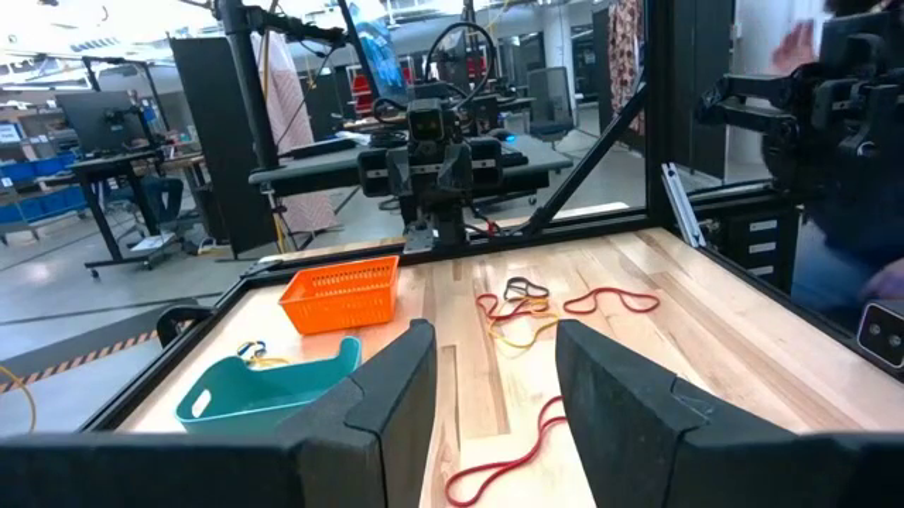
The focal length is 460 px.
Query: In this image, is the orange basket at column 341, row 295 narrower than 0.1m? True or false?
Result: False
Query: Which one's further back, the orange basket at column 341, row 295 or the teal basket at column 252, row 397?
Result: orange basket
